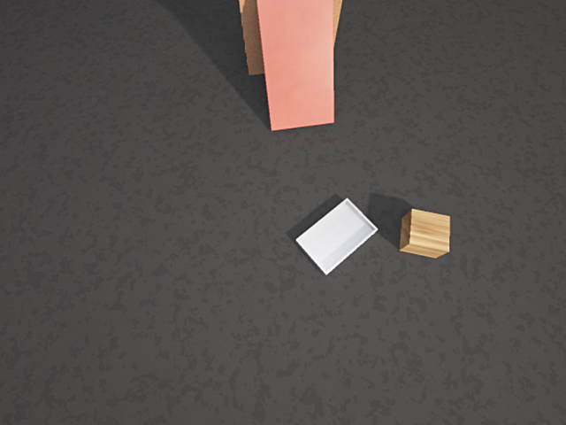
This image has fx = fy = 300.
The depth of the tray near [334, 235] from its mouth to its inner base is 0.8 centimeters.
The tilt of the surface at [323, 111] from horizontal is 52 deg.
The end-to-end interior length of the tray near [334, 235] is 8.0 centimeters.
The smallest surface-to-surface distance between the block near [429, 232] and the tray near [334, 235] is 3.1 centimeters.
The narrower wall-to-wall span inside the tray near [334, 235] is 4.9 centimeters.
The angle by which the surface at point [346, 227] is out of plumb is 90 deg.
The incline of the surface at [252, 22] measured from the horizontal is 90 deg.
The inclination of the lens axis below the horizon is 69 deg.
